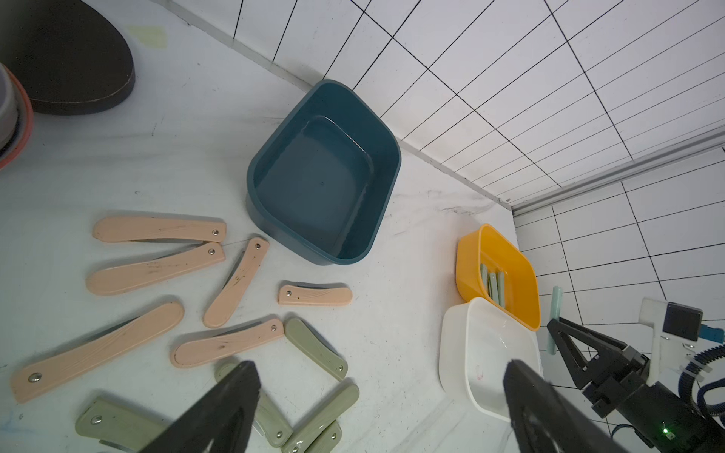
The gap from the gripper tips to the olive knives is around 23.6 cm.
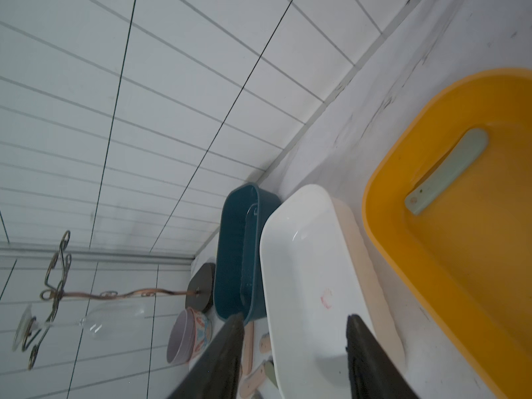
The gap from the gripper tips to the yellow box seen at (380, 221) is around 16.4 cm.
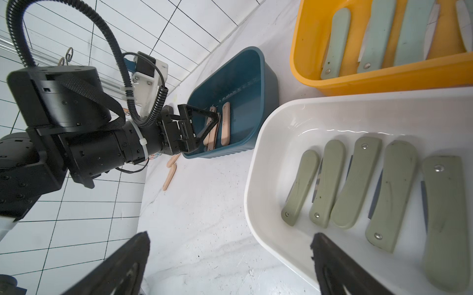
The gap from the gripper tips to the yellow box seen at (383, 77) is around 17.6 cm.
